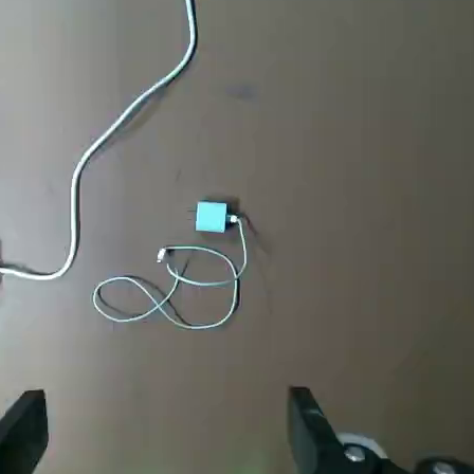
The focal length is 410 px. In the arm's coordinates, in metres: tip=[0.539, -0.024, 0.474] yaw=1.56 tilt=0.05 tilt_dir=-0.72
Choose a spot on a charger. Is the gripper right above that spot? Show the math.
Charger: at (214, 218)
Where the gripper would land: (198, 236)
Gap right in the image ≈ 0.023 m
Gap up in the image ≈ 0.030 m
Image right, in the arm's axes = (cos(yaw), sin(yaw)) = (cos(1.56), sin(1.56)) = (0.011, 1.000)
Image up, in the arm's axes = (-sin(yaw), cos(yaw)) = (-1.000, 0.011)
Move = gap right × image right + gap up × image up = 0.023 × (0.011, 1.000) + 0.030 × (-1.000, 0.011) = (-0.030, 0.023) m
Goal = tip + move = (0.539, -0.024) + (-0.030, 0.023) = (0.509, -0.001) m
Length of the move = √((-0.030)² + 0.023²) = 0.038 m
Lined up (within 0.02 m)? 0.038 ≥ 0.02, so no
